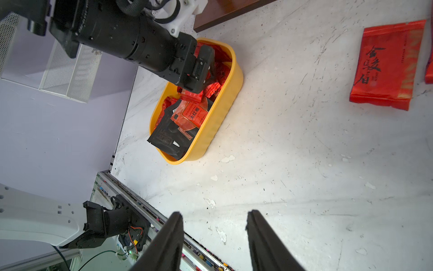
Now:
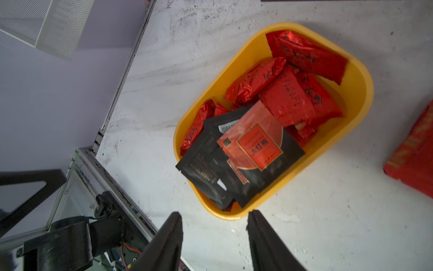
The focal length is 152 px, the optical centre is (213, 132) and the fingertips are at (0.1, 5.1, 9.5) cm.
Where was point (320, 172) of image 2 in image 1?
[240, 121]
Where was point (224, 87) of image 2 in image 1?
[175, 87]
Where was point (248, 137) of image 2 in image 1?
[187, 109]
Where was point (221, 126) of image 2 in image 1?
[174, 110]
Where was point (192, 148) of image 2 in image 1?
[157, 127]
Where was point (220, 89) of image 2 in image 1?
[173, 89]
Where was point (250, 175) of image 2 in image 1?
[192, 133]
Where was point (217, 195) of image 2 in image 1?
[174, 151]
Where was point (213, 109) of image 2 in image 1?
[170, 102]
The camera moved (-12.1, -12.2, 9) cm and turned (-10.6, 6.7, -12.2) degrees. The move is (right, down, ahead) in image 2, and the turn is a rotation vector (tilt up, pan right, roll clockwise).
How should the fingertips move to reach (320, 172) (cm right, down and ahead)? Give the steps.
Match in image 1: (240, 121)
Lens distortion: small
With the camera's turn undone = (240, 121) rotated by (10.6, -6.7, 12.2) degrees = (227, 97)
Shift in x = 227 - 320 = -93 px
Pixels from centre = 227 - 213 = 14 px
Depth = (focal length · move right - pixels from centre · move ahead) / shift = (152 · (-12.1) - 14 · 9) / (-93) = (-1839.2 - 126) / (-93) = -1965.2 / (-93) = 21.1 cm
Right of the camera ≈ 14.9 cm
Down from the camera ≈ 5.3 cm
From the fingertips = (right, down, depth) - fingertips = (14.9, 5.3, 21.1) - (0.1, 5.1, 9.5) = (14.8, 0.2, 11.6) cm
Is that point where the fingertips would close? no
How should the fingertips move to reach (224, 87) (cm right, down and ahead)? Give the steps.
Match in image 1: (175, 87)
Lens distortion: small
With the camera's turn undone = (175, 87) rotated by (10.6, -6.7, 12.2) degrees = (166, 42)
Shift in x = 166 - 224 = -58 px
Pixels from centre = 166 - 213 = -47 px
Depth = (focal length · move right - pixels from centre · move ahead) / shift = (152 · (-12.1) - (-47) · 9) / (-58) = (-1839.2 - (-423)) / (-58) = -1416.2 / (-58) = 24.4 cm
Right of the camera ≈ 1.7 cm
Down from the camera ≈ -6.7 cm
From the fingertips = (right, down, depth) - fingertips = (1.7, -6.7, 24.4) - (0.1, 5.1, 9.5) = (1.6, -11.8, 14.9) cm
Is that point where the fingertips would close? no
